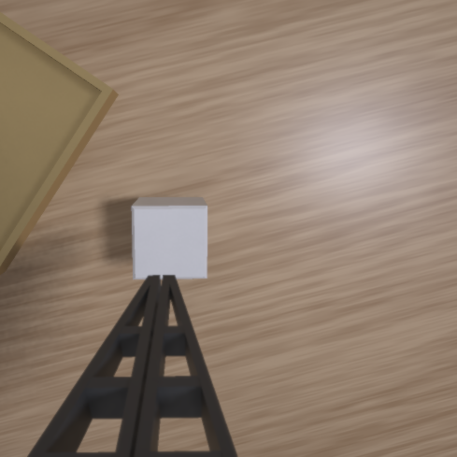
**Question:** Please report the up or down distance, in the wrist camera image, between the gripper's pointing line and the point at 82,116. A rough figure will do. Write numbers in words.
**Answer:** Up by thirty-two millimetres.

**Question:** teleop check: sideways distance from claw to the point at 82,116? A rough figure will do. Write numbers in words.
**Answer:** Left by forty millimetres.

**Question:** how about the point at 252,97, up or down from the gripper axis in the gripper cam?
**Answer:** Up.

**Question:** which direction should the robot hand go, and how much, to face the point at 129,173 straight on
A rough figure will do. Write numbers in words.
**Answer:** Left by twenty-one millimetres; up by six millimetres.

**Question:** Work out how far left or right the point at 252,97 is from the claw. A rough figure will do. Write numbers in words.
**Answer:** Right by thirty-five millimetres.

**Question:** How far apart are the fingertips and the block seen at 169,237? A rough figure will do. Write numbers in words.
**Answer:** Thirty-eight millimetres.

